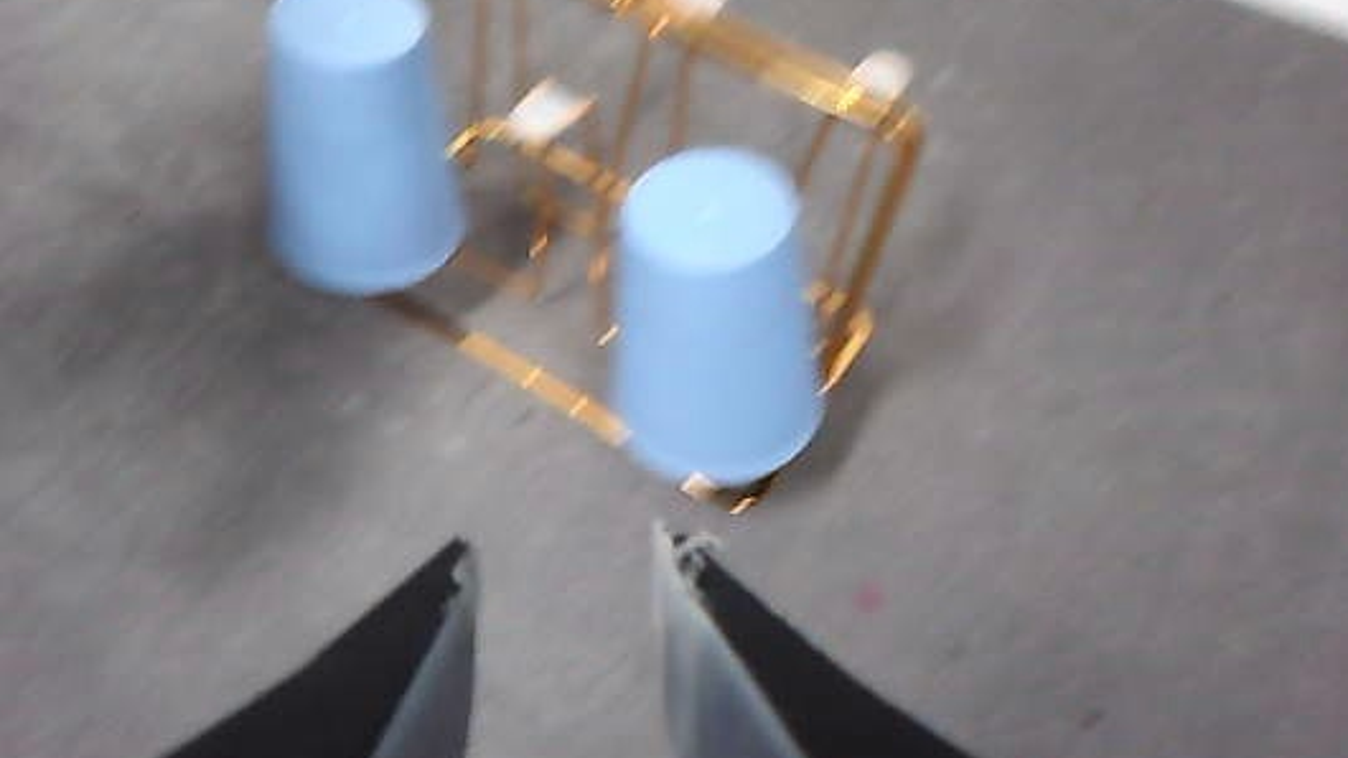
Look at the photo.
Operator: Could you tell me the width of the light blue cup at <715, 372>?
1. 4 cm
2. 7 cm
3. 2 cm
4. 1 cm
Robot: 2
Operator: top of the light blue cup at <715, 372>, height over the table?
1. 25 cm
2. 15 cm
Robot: 2
